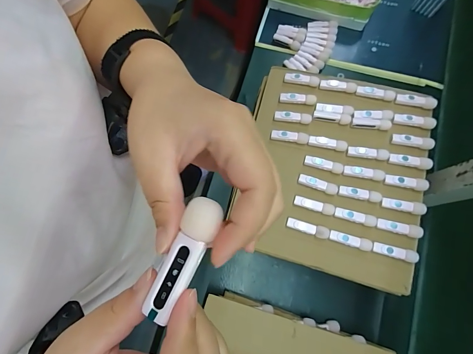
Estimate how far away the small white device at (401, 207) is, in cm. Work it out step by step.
Edge pixels: (381, 201), (426, 210)
Actual size across the view ≈ 7.3 cm
Apparent size = √((426 - 381)² + (210 - 201)²) = 46 px
Focal length ≈ 300 px
Depth = focal length · actual size / apparent size = 300 · 7.3 / 46 = 47.6 cm
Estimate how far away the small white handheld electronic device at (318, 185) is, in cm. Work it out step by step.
Edge pixels: (298, 178), (337, 191)
Actual size across the view ≈ 7.0 cm
Apparent size = √((337 - 298)² + (191 - 178)²) = 41 px
Depth = focal length · actual size / apparent size = 300 · 7.0 / 41 = 51.2 cm
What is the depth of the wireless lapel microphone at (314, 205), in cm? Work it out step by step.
Edge pixels: (293, 200), (334, 211)
Actual size across the view ≈ 7.1 cm
Apparent size = √((334 - 293)² + (211 - 200)²) = 42 px
Depth = focal length · actual size / apparent size = 300 · 7.1 / 42 = 50.7 cm
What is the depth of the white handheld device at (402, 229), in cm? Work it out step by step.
Edge pixels: (376, 224), (423, 233)
Actual size across the view ≈ 7.5 cm
Apparent size = √((423 - 376)² + (233 - 224)²) = 48 px
Depth = focal length · actual size / apparent size = 300 · 7.5 / 48 = 46.9 cm
